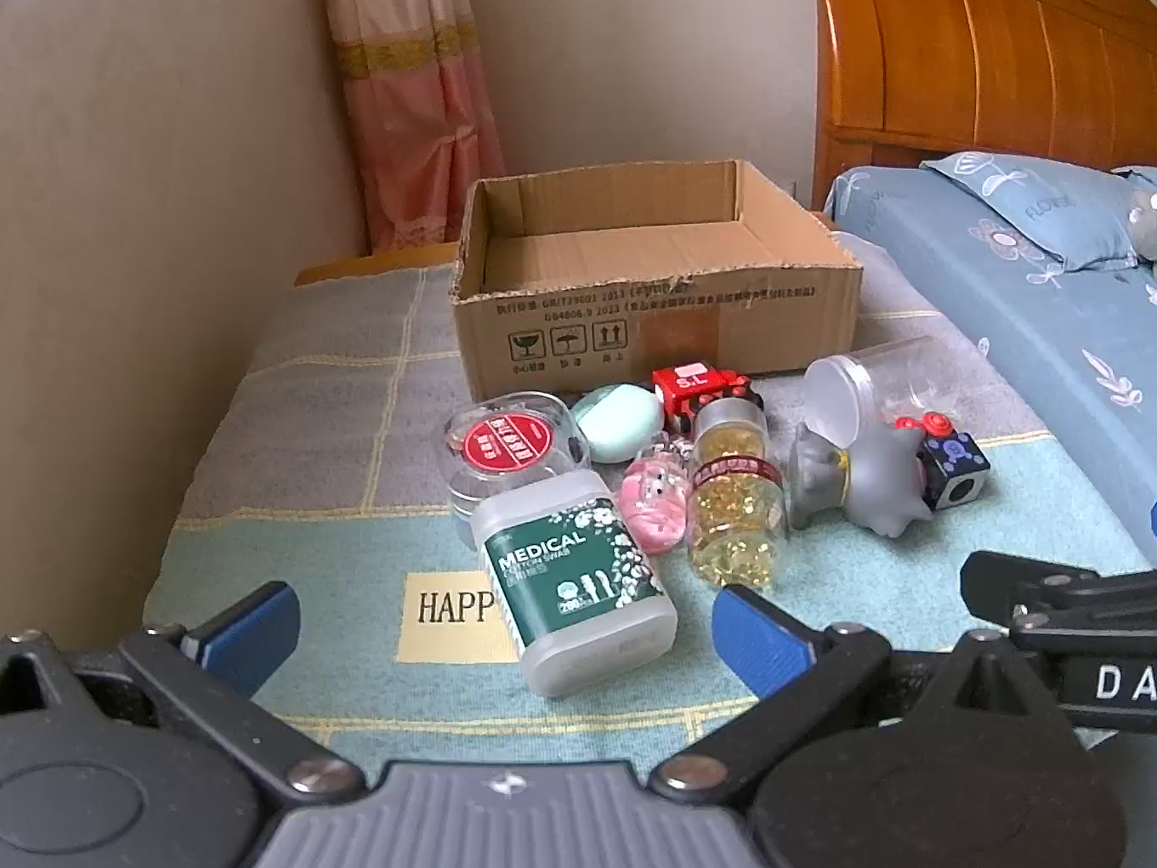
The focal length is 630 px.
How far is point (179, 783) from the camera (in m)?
0.053
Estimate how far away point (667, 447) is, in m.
0.318
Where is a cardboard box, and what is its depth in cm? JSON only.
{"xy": [767, 298], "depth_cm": 34.8}
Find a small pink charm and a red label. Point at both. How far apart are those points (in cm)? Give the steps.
Small pink charm: at (653, 495), depth ≈ 29.5 cm
Red label: at (512, 440), depth ≈ 31.3 cm
Difference in the image plane ≈ 7.2 cm
Depth difference = 31.3 − 29.5 = 1.8 cm
Total distance = √(difference in the image plane² + depth difference²) = √(7.2² + 1.8²) = 7.4 cm
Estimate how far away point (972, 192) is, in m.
0.893
